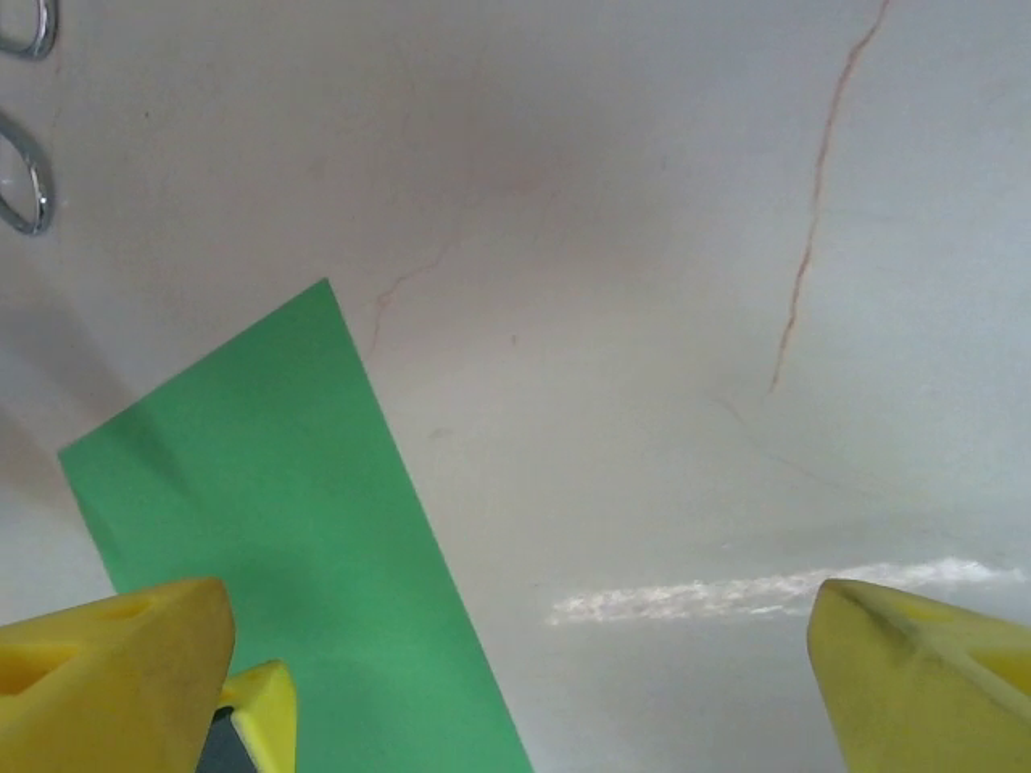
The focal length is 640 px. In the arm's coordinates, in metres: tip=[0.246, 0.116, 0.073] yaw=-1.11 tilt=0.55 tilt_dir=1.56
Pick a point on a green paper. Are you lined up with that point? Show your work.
Green paper: at (255, 474)
Going straight down, the gripper lands at: (649, 479)
Gap right in the image ≈ -0.139 m
Gap up in the image ≈ -0.025 m
Image right, in the arm's axes = (cos(yaw), sin(yaw)) = (cos(-1.11), sin(-1.11)) = (0.445, -0.896)
Image up, in the arm's axes = (-sin(yaw), cos(yaw)) = (0.896, 0.445)
Move = gap right * image right + gap up * image up = -0.139 * (0.445, -0.896) + (-0.025) * (0.896, 0.445) = (-0.084, 0.113) m
New position = tip + move = (0.246, 0.116) + (-0.084, 0.113) = (0.162, 0.229) m
Distance to move = sqrt((-0.084)^2 + 0.113^2) = 0.141 m
Lined up (within 0.02 m)? 0.141 >= 0.02, so no
